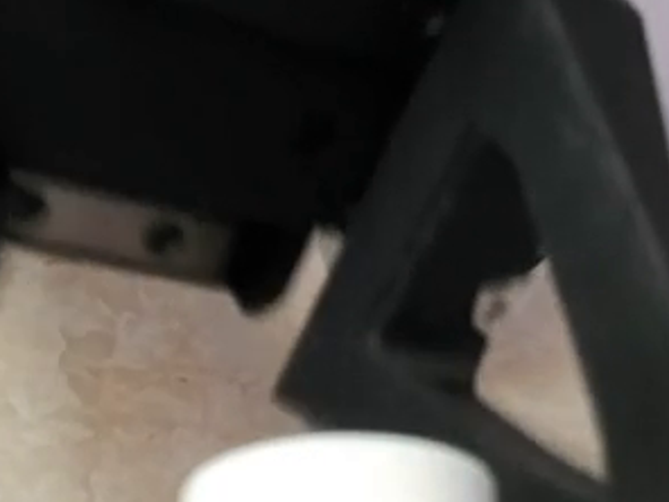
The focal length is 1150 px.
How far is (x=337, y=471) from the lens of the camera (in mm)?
89

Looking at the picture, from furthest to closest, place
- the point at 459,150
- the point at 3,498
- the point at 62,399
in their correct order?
the point at 62,399 > the point at 3,498 > the point at 459,150

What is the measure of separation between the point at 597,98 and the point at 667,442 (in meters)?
0.037

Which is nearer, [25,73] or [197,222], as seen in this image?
[25,73]

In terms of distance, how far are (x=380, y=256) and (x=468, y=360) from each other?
0.060ft

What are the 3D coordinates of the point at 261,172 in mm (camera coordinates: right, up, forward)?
(-9, 10, 146)

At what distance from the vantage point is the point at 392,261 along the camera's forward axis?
0.448ft

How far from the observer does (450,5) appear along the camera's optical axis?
136 mm

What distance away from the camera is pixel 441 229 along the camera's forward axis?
0.433 feet

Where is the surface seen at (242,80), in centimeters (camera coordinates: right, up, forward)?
(-1.1, 2.0, 13.6)

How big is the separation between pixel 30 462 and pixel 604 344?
0.417 m

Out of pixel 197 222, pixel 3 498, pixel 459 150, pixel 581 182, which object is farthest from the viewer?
pixel 3 498

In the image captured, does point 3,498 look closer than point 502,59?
No

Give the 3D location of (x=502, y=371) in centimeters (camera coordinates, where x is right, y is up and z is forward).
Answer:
(8.7, -6.3, 59.5)

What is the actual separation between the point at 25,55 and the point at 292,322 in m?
0.478

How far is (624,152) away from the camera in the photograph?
0.354 ft

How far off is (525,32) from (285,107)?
0.108ft

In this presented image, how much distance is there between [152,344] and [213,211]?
16.64 inches

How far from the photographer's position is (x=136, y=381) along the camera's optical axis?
0.537m

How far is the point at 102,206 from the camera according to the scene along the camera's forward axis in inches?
5.73

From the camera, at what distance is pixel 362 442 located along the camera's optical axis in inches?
3.60

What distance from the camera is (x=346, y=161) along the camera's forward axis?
0.489 ft

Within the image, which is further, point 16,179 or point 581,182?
point 16,179
